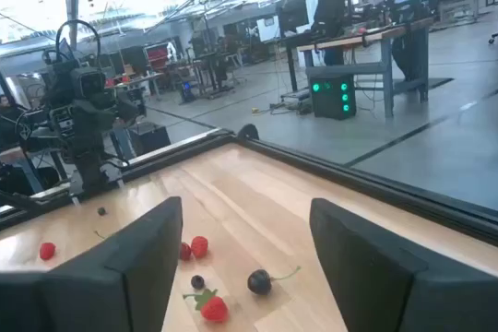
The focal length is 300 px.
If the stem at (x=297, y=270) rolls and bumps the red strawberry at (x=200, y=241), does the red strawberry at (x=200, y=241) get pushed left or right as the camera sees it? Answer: left
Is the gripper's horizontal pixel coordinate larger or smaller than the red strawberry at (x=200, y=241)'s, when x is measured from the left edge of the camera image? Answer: larger
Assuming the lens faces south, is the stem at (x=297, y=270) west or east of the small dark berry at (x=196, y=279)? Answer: west
